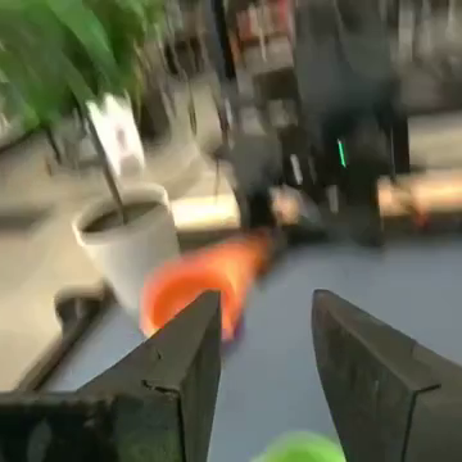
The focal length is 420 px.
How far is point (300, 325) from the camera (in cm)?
48.2
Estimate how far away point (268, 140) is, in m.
0.333
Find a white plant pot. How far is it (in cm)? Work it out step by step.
Pixel: (130, 249)
Edge pixels: (101, 271), (173, 223)
Size in pixels = sqrt((173 - 101)^2 + (271 - 223)^2) = 87 px
True size ≈ 11.0 cm
Depth = focal length * true size / size in pixels = 420 * 11.0 / 87 = 53.1 cm
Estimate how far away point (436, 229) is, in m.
0.537
